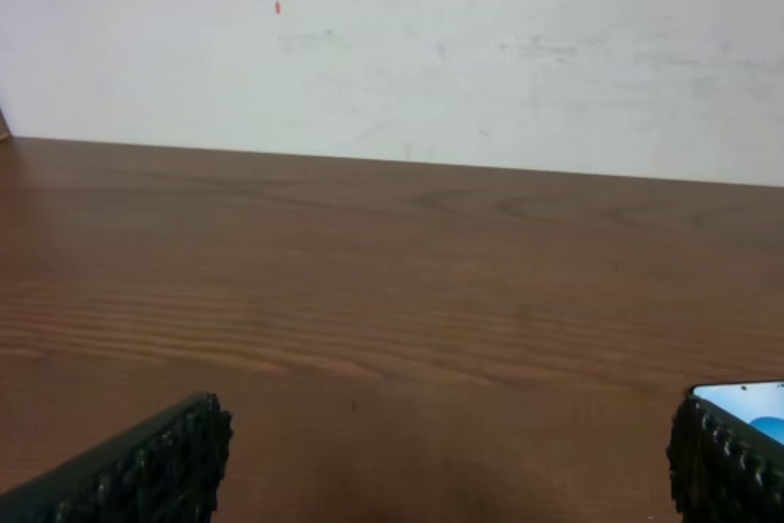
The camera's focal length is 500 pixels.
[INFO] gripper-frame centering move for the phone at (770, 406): 7.7 inches to the right and 5.9 inches down
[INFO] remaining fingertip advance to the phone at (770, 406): 6.3 inches
